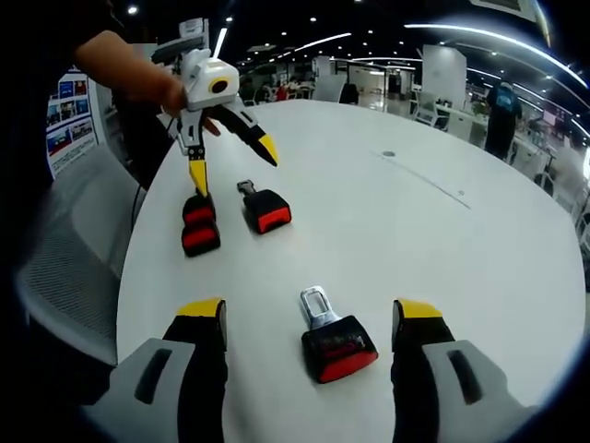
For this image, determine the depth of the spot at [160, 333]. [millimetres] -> The depth of the spot at [160, 333] is 142 millimetres.
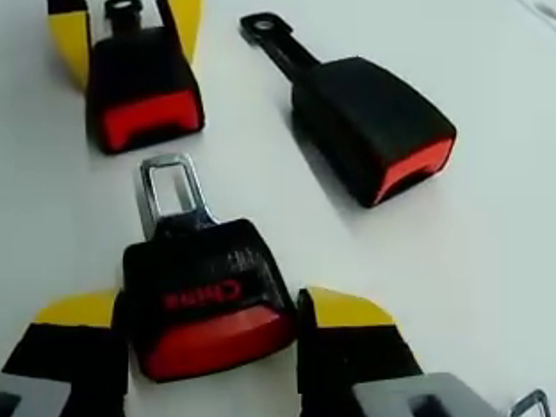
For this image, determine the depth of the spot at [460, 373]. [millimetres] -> The depth of the spot at [460, 373] is 123 millimetres.
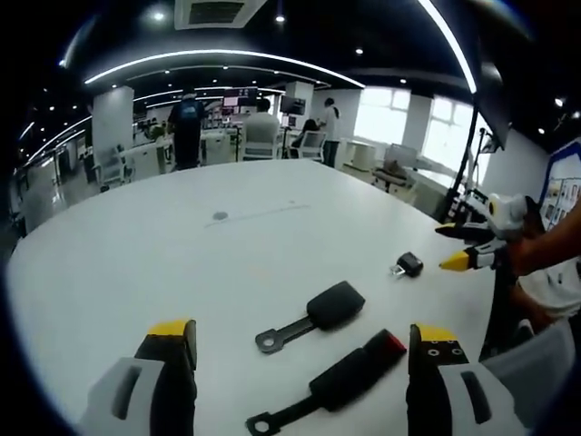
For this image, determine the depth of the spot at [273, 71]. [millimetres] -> The depth of the spot at [273, 71] is 4273 millimetres.
